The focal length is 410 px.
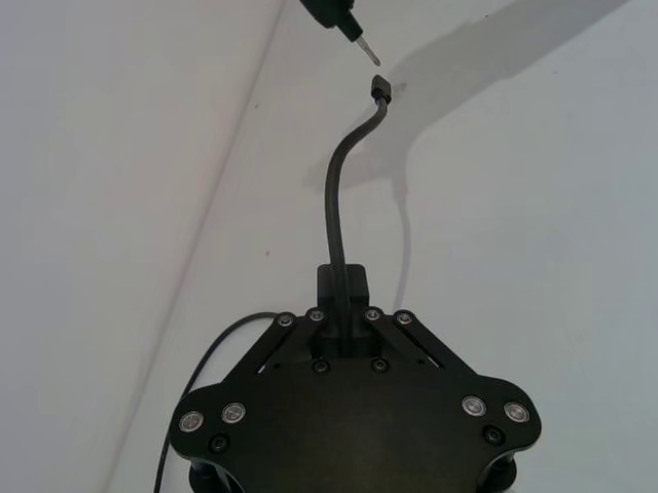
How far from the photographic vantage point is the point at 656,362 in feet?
0.648

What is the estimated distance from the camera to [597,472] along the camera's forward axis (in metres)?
0.189
